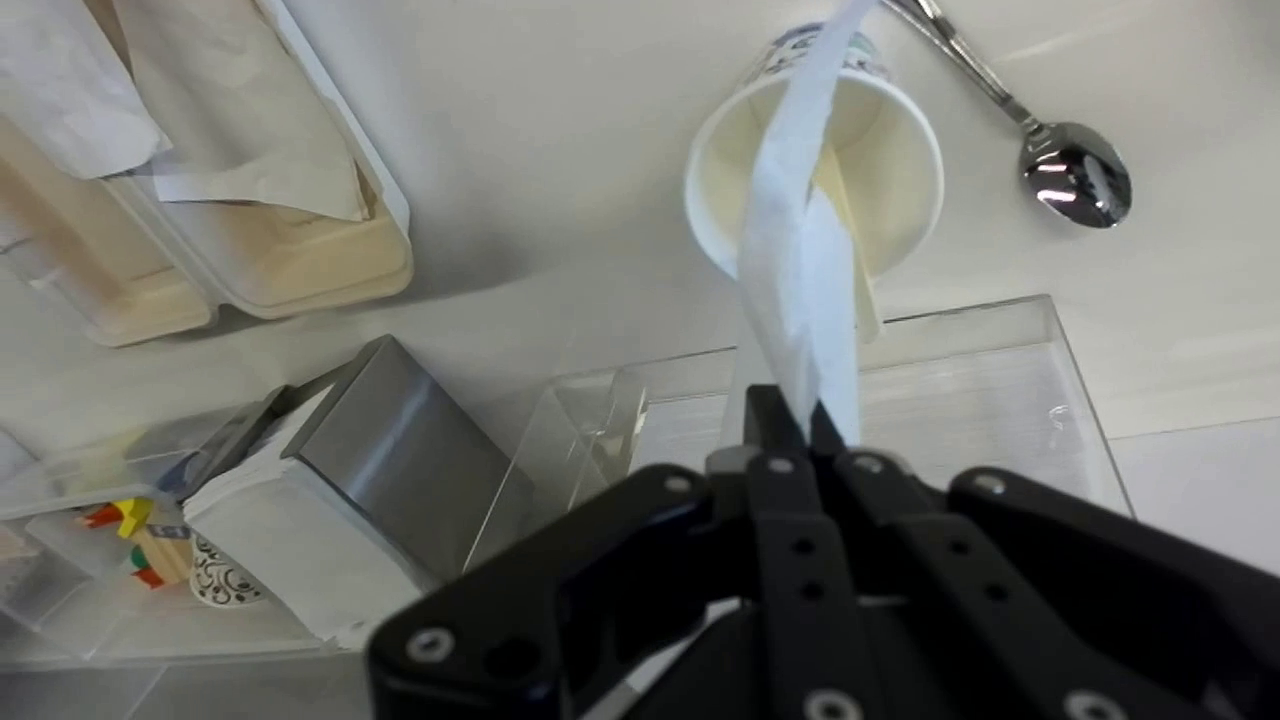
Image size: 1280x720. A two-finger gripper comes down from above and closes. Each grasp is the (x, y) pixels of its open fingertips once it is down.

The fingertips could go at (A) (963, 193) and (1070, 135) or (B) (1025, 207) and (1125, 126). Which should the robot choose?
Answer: B

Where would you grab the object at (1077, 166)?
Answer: [[1027, 214], [1125, 117]]

